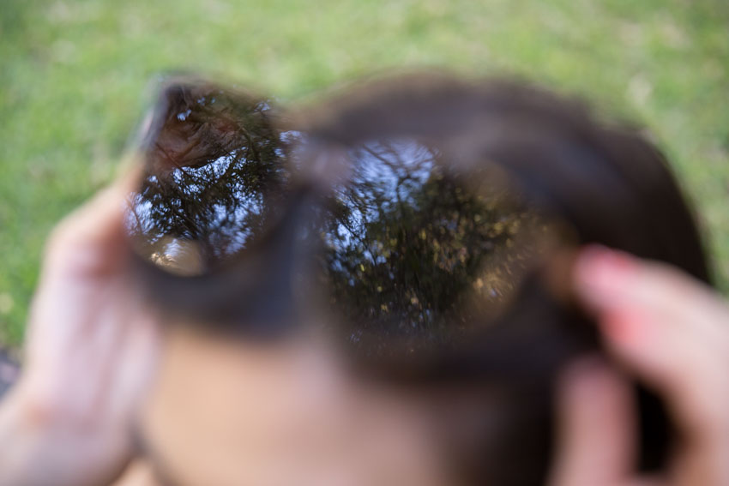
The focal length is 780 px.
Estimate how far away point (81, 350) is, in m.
0.294
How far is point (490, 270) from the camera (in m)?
0.203
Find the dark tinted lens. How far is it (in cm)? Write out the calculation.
Pixel: (424, 247)
Edge pixels: (329, 286), (525, 206)
Apparent span = sqrt((525 - 329)**2 + (286 - 206)**2) = 212 px
True span ~ 5.5 cm
Depth = focal length * true span / apparent span = 780 * 5.5 / 212 = 20.2 cm
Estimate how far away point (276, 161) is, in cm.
20.9
